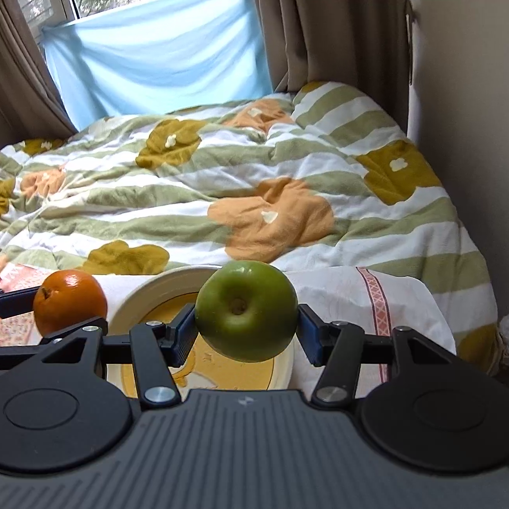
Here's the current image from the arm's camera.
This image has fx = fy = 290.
In this image, the depth of the green-striped flowered quilt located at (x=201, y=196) is roughly 74.3 cm.
Edge to edge, the green apple spans 4.5 cm.
The distance from the camera to the blue sheet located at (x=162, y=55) comes out to 116.7 cm.
Between the orange and the green apple, the one that lies farther from the camera is the orange.
